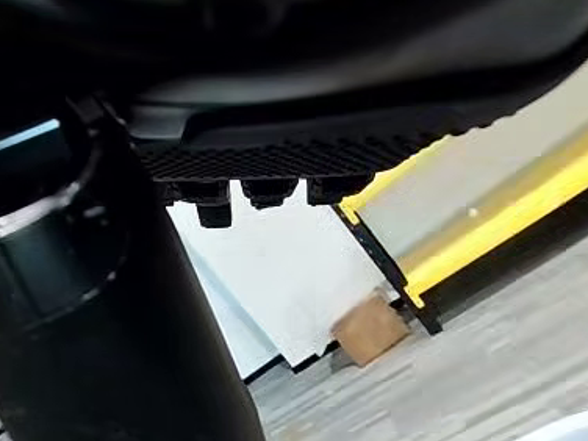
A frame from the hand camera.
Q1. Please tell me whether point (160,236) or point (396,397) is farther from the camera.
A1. It would be point (396,397).

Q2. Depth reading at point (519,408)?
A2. Roughly 1095 mm from the viewpoint.

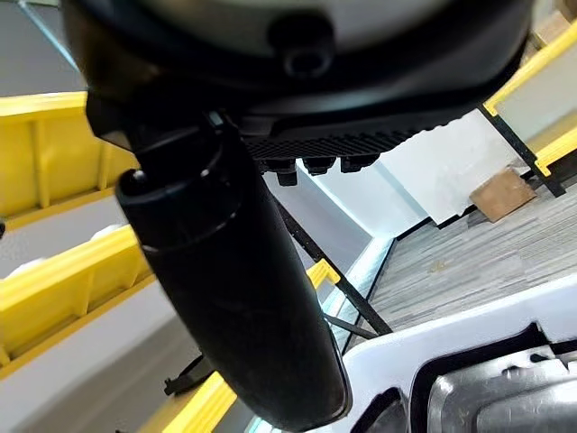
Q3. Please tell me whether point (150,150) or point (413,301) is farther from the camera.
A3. It would be point (413,301).

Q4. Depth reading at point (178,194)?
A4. Roughly 63 mm from the viewpoint.

